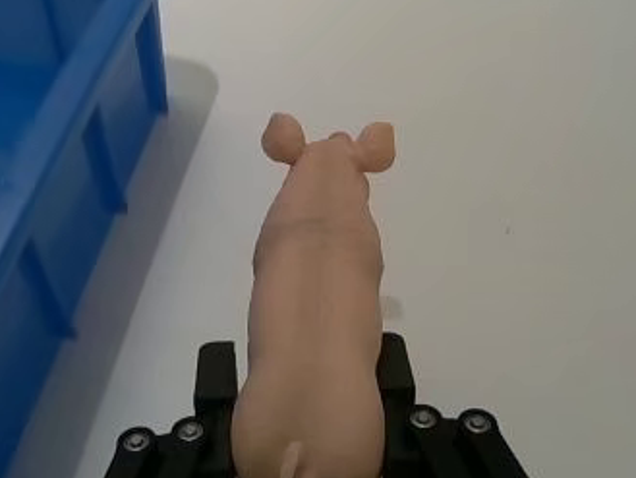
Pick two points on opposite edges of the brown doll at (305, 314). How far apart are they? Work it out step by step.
Real size ≈ 2.7 cm
Opposite edges: (249, 309), (380, 322)
Apparent size = sqrt((380 - 249)^2 + (322 - 309)^2) = 132 px
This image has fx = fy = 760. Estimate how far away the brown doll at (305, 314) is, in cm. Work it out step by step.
Depth = focal length * real size / apparent size = 760 * 2.7 / 132 = 15.5 cm
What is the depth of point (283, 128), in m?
0.185
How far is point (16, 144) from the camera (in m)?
0.276
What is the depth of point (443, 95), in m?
0.300
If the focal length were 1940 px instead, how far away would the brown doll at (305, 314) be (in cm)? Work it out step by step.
Depth = focal length * real size / apparent size = 1940 * 2.7 / 132 = 39.7 cm
